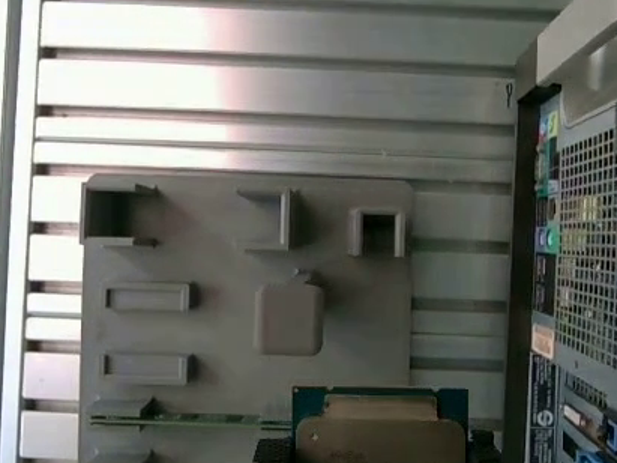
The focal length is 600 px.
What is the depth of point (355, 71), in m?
0.406
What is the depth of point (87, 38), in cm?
40.6
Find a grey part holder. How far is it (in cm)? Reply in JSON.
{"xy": [230, 296], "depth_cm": 39.5}
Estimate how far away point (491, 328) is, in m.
0.402
